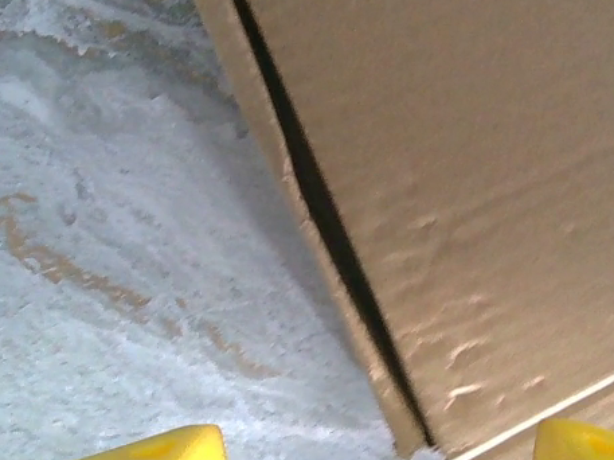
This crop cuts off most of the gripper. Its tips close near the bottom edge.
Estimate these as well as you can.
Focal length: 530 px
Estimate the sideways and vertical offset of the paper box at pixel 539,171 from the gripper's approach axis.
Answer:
Go 4.7cm to the right and 2.7cm up.
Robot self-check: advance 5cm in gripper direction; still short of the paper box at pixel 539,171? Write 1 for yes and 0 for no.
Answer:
1
